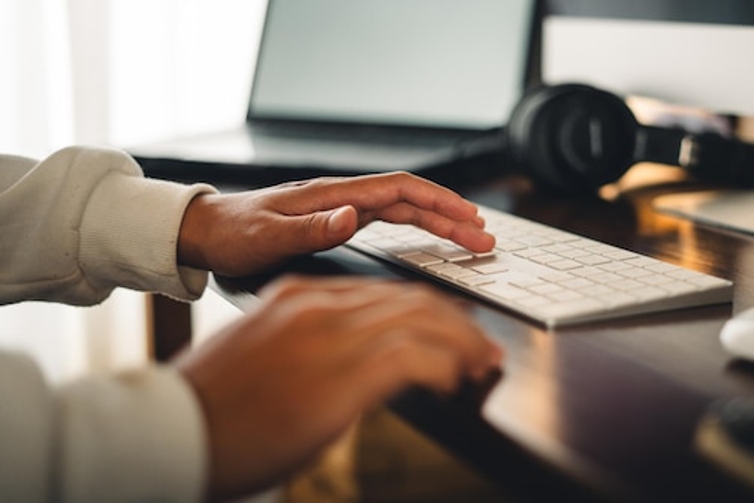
Question: Tell me how far into the scene the white keyboard sits, measured from the camera. Measure in centimetres.
Answer: The white keyboard sits about 89.6 cm away.

